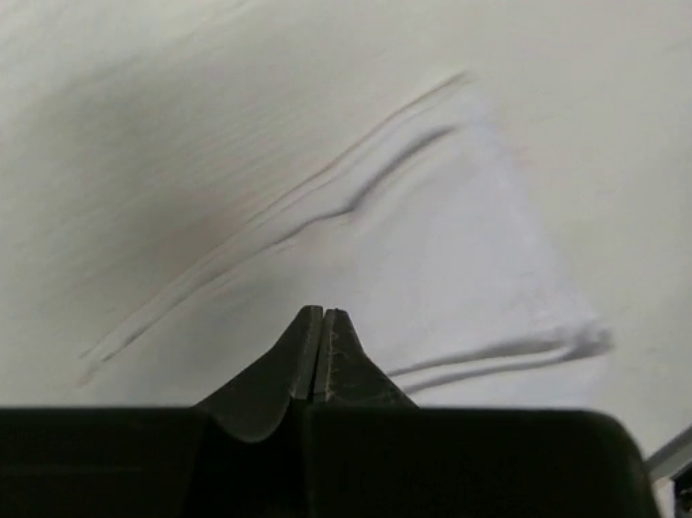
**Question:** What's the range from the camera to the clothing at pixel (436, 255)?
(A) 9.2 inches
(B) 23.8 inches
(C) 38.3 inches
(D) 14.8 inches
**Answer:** A

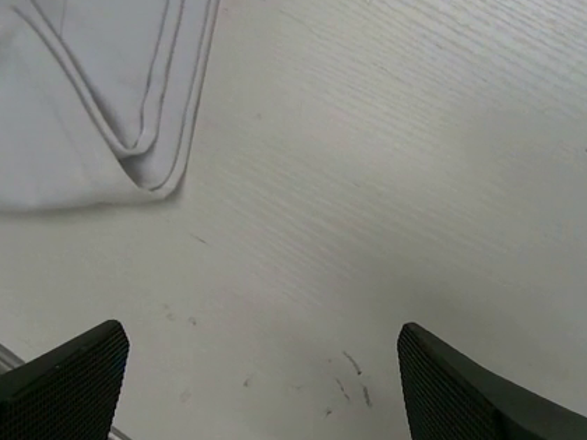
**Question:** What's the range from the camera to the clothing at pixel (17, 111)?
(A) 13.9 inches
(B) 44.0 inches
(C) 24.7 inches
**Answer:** A

